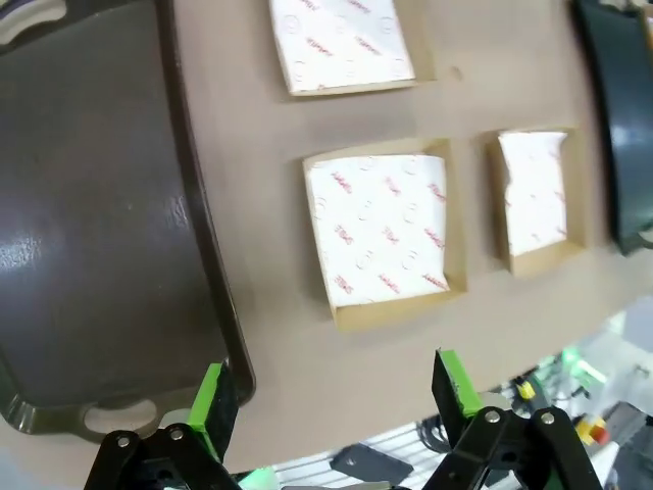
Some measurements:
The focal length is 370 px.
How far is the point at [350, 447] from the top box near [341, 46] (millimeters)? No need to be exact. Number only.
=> 543
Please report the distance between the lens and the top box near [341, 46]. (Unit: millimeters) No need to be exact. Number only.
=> 289
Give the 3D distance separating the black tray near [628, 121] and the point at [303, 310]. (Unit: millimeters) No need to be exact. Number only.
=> 522
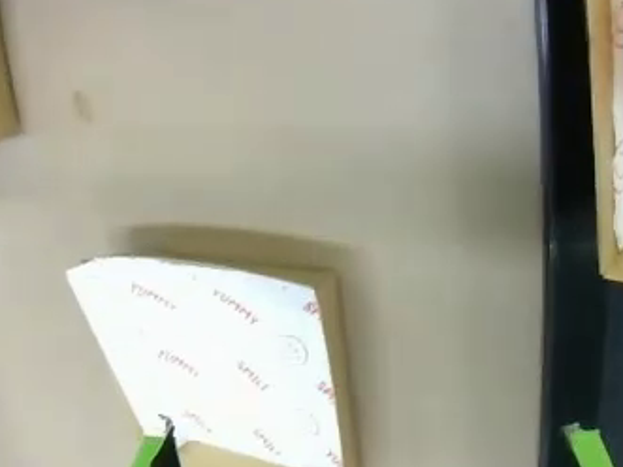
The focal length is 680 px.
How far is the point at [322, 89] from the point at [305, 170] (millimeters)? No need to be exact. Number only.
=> 35
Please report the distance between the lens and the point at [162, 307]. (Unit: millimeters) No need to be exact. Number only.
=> 326
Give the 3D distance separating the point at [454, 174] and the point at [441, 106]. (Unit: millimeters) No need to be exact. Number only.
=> 26
